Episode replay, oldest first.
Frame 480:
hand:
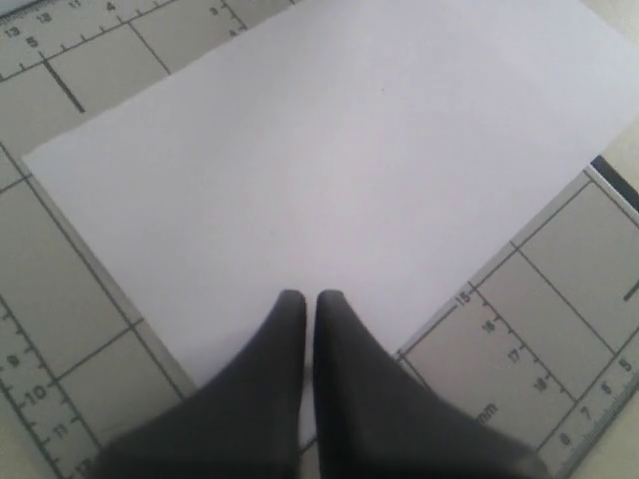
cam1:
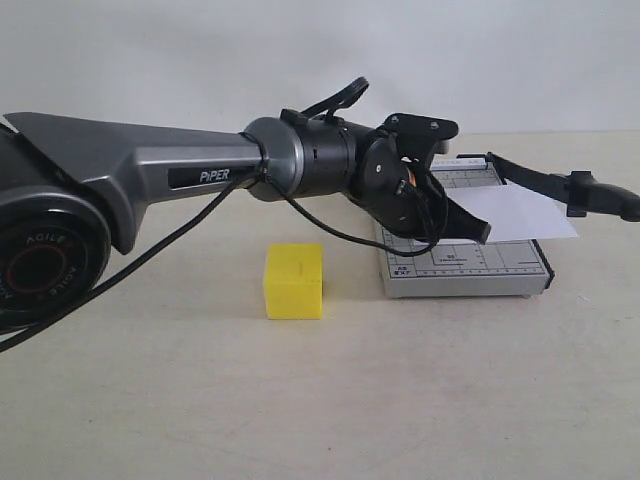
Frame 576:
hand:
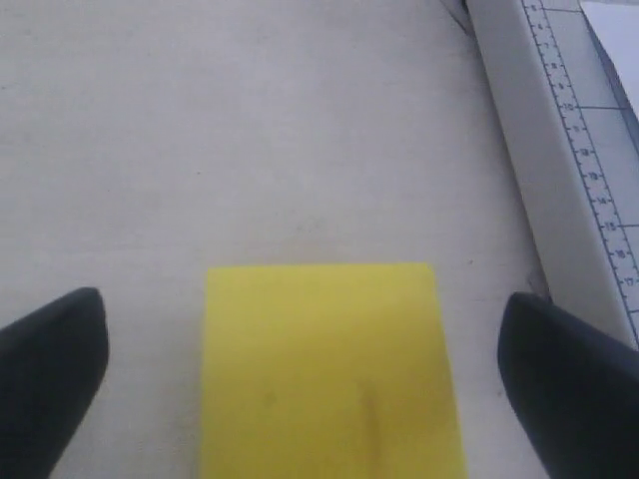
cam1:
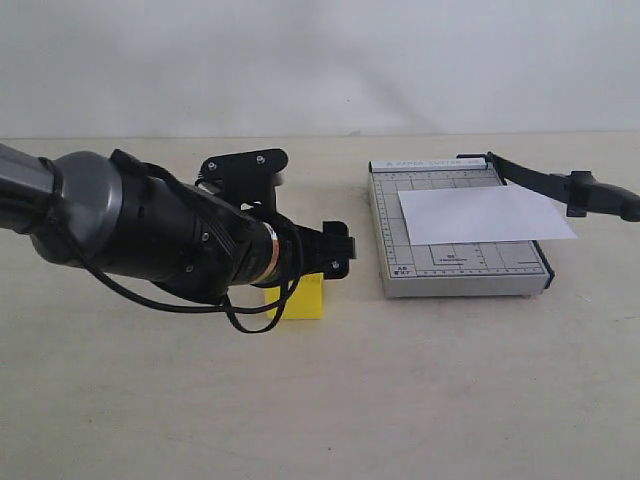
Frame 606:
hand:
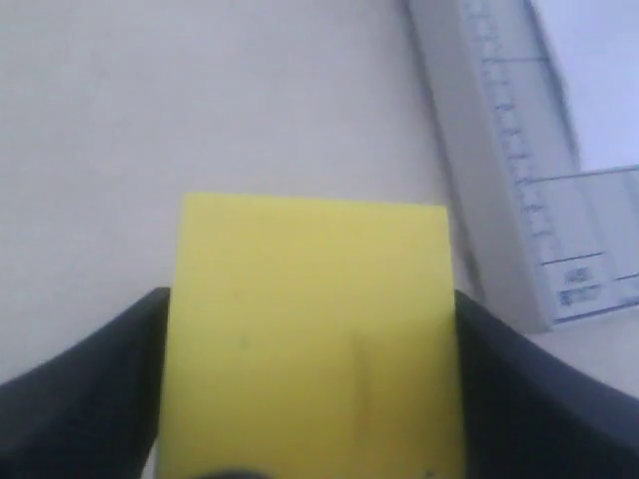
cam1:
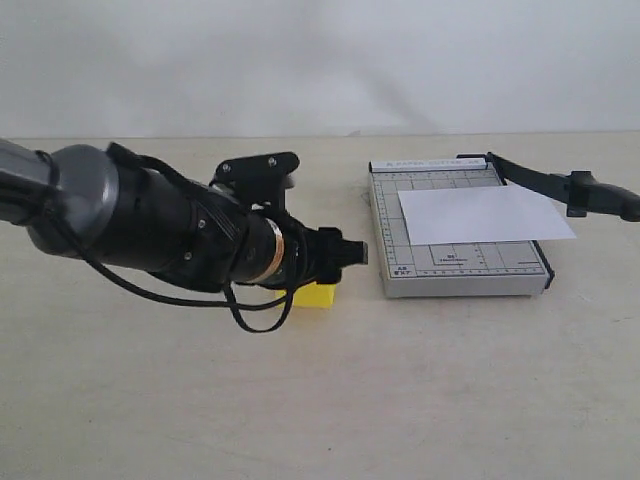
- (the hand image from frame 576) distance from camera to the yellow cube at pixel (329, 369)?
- About 4.6 in.
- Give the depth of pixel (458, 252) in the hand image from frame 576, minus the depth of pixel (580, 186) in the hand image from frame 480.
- 1.4 in.
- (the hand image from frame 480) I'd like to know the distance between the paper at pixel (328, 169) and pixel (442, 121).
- About 1.8 in.
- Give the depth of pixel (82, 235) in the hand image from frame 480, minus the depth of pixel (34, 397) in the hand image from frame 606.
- 2.6 in.
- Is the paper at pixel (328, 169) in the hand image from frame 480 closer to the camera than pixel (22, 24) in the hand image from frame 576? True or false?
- True.
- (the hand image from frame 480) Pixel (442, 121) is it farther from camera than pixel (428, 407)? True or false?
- True.
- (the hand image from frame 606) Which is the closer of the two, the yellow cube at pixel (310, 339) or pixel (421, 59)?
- The yellow cube at pixel (310, 339).
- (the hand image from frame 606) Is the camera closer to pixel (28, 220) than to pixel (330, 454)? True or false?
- False.
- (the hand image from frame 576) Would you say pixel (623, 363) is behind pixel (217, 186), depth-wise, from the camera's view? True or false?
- False.
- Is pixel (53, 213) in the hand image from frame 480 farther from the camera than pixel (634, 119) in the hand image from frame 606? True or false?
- False.
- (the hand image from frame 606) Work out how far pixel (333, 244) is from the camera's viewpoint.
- About 4.2 in.
